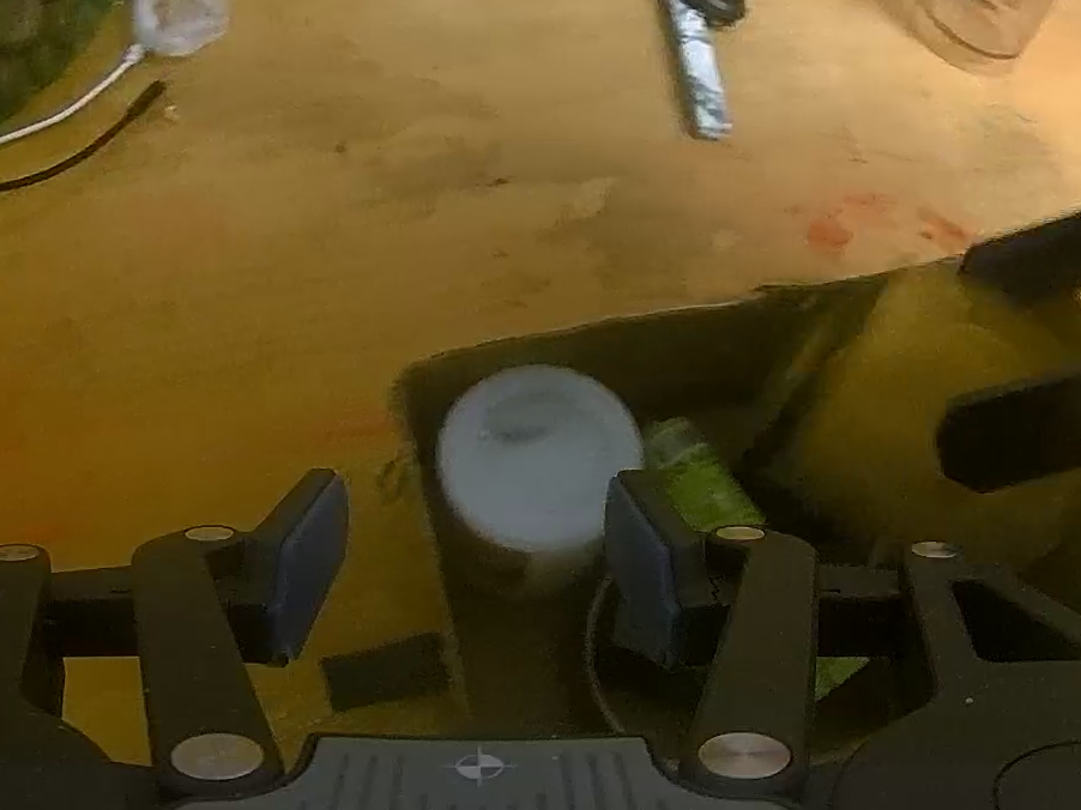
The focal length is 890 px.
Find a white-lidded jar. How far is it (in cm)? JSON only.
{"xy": [537, 449], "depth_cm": 23.4}
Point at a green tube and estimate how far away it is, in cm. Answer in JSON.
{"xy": [696, 467], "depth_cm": 26.5}
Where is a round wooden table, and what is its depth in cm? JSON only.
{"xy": [367, 210], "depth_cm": 36.0}
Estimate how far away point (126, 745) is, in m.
0.24
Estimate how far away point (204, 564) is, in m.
0.10
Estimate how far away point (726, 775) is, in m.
0.06
